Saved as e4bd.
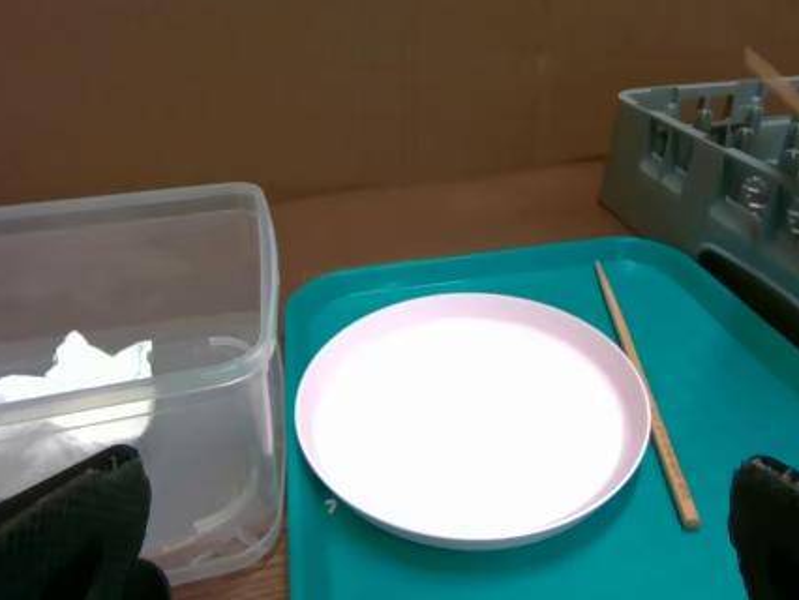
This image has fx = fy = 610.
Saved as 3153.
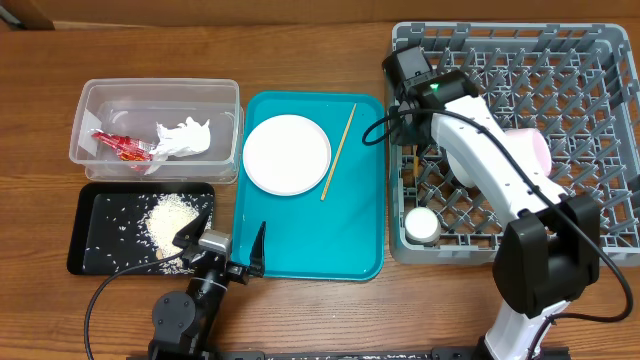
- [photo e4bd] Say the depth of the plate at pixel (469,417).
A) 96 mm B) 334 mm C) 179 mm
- B) 334 mm
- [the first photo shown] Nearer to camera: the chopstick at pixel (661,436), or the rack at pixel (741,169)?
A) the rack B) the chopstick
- B) the chopstick
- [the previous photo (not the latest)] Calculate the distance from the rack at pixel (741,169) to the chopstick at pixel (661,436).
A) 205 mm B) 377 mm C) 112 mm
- A) 205 mm
